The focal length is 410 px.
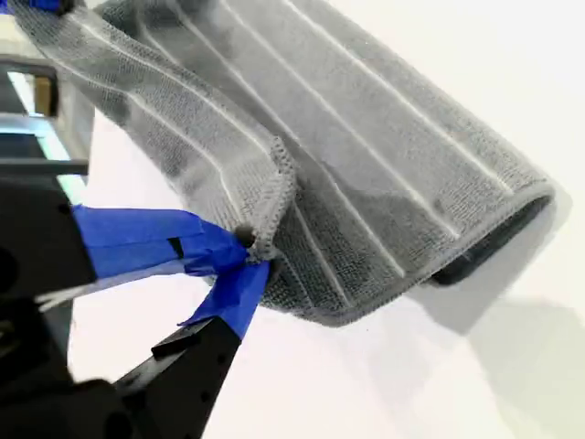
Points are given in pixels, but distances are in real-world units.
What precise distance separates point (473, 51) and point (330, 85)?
72 mm

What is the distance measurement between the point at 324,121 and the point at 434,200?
7.5cm

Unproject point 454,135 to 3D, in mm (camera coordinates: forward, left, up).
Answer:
(184, -71, 37)

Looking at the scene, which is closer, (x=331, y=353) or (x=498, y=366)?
(x=498, y=366)

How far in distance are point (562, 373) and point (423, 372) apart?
7.1cm

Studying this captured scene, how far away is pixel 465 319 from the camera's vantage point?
21.0cm

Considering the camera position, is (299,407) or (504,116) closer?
(504,116)

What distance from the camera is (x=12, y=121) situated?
7.930 ft

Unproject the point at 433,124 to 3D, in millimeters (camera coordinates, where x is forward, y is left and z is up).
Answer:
(190, -64, 43)

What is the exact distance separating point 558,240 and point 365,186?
3.38 inches

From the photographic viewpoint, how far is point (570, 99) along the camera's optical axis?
0.553 ft

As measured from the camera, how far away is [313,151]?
0.732 ft

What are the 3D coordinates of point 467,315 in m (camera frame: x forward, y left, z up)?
(0.209, -0.087, -0.049)

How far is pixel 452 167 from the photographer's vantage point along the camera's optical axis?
0.18 m

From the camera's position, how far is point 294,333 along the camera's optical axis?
0.31 m

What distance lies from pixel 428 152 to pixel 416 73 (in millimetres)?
45

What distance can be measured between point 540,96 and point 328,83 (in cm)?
10.2

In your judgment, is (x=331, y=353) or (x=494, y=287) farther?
(x=331, y=353)

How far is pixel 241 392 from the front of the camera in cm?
37.2

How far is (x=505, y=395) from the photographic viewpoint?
0.654 ft

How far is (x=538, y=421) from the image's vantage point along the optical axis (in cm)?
18.9
